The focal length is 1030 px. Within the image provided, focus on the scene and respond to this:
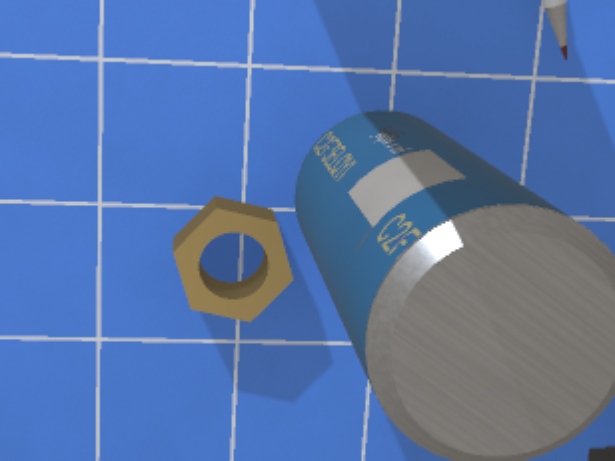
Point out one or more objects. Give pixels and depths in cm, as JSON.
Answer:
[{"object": "nut", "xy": [232, 292], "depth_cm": 31.6}, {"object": "can", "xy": [462, 292], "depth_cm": 19.2}]

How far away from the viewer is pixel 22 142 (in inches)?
12.10

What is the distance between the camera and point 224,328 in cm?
33.0

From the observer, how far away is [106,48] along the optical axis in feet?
0.995

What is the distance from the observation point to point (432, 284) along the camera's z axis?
0.625ft

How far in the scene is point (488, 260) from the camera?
191 millimetres

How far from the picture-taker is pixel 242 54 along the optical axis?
30.9 centimetres
